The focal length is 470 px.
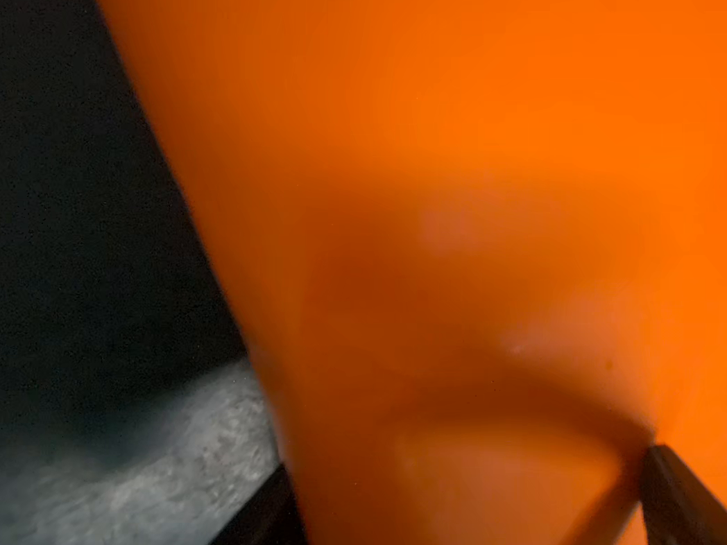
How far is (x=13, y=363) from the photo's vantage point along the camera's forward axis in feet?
0.392

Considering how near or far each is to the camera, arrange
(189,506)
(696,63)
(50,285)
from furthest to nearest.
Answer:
1. (189,506)
2. (50,285)
3. (696,63)

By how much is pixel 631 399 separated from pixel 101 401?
114mm

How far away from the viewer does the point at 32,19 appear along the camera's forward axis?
4.18 inches

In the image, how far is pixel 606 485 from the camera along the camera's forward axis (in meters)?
0.076

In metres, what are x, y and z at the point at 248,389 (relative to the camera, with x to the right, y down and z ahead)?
(-0.028, 0.027, 0.137)

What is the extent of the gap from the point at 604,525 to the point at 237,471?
96 millimetres

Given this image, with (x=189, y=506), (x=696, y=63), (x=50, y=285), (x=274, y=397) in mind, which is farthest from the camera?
(x=189, y=506)

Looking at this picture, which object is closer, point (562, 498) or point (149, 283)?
point (562, 498)

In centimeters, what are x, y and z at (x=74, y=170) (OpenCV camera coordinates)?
(-5.8, -2.1, 11.5)

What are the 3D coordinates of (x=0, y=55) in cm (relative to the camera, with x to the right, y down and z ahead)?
(-6.8, -4.0, 10.6)

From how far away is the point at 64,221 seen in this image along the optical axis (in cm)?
11.6

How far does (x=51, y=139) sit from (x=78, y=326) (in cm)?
3.8

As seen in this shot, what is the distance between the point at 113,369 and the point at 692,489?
0.401ft

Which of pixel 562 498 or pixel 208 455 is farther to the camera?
pixel 208 455

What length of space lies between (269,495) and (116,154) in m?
0.075

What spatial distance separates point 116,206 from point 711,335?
5.02 inches

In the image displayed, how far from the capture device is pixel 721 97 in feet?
0.183

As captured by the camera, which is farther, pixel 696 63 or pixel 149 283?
pixel 149 283

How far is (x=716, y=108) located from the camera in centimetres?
5.6

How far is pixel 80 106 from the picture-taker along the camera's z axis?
11.2 cm

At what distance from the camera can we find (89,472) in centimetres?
12.9

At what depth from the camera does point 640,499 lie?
79 mm
